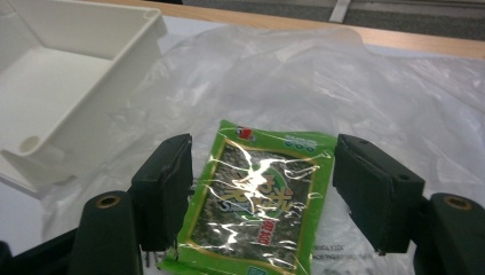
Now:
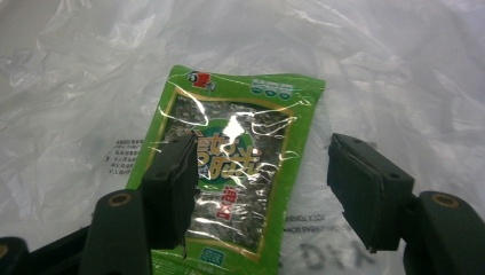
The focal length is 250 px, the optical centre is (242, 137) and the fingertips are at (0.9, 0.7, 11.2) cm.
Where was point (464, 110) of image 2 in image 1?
[446, 167]
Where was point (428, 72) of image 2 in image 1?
[418, 138]
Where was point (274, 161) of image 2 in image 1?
[303, 200]
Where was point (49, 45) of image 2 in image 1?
[137, 103]
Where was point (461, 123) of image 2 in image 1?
[444, 177]
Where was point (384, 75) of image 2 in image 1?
[387, 137]
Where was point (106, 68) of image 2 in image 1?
[178, 122]
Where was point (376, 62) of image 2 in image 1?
[380, 127]
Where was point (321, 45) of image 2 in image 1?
[338, 113]
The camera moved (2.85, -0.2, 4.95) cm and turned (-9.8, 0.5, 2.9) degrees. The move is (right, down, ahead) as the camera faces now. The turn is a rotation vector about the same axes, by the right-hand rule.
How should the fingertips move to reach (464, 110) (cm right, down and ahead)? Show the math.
Match in image 1: (446, 167)
Lens distortion: small
Corrected for the turn = (446, 167) rotated by (9.8, -0.5, -2.9) degrees = (442, 114)
Disparity in x = 442 - 464 = -22 px
Pixels from centre = 442 - 242 = 200 px
Depth = (focal length * move right - pixels from centre * move ahead) / disparity = (250 * 2.85 - 200 * 4.95) / (-22) = (712.5 - 990) / (-22) = -277.5 / (-22) = 12.6 cm
Right of the camera ~ 11.4 cm
Down from the camera ~ -1.4 cm
Offset = (right, down, depth) - fingertips = (11.4, -1.4, 12.6) - (0.9, 0.7, 11.2) = (10.5, -2.1, 1.4) cm
Between the fingers? no
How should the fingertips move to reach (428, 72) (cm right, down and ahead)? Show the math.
Match in image 1: (418, 138)
Lens distortion: small
Corrected for the turn = (418, 138) rotated by (9.8, -0.5, -2.9) degrees = (416, 86)
Disparity in y = 86 - 72 = 14 px
Pixels from centre = 86 - 137 = -51 px
Depth = (focal length * move down - pixels from centre * move ahead) / disparity = (250 * (-0.2) - (-51) * 4.95) / 14 = (-50 - (-252.45)) / 14 = 202.45 / 14 = 14.5 cm
Right of the camera ~ 11.0 cm
Down from the camera ~ -3.8 cm
Offset = (right, down, depth) - fingertips = (11.0, -3.8, 14.5) - (0.9, 0.7, 11.2) = (10.1, -4.5, 3.3) cm
Between the fingers? no
